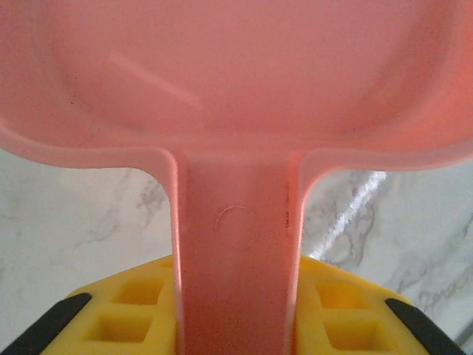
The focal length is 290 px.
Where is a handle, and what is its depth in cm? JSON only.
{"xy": [237, 233], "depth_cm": 5.7}
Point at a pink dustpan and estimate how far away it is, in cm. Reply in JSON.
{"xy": [235, 100], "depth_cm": 8.9}
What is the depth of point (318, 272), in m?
0.073
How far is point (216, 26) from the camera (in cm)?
8.5
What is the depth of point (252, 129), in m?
0.090
